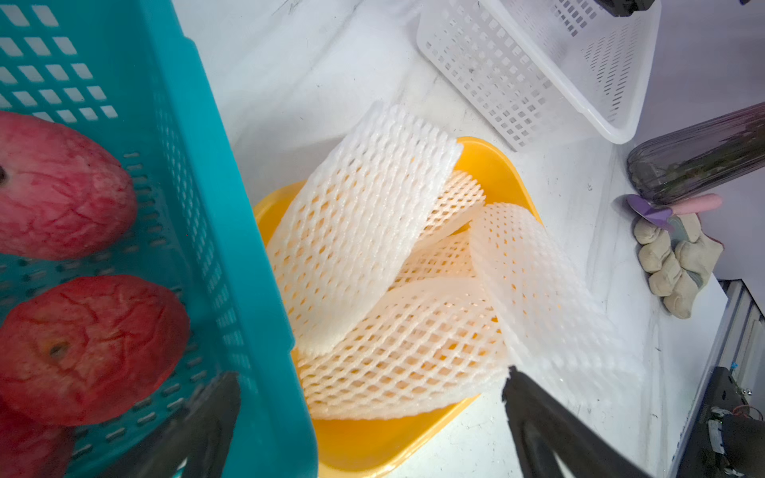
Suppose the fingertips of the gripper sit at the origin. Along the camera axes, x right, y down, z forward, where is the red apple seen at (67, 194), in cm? [-15.0, -6.9, 3.5]
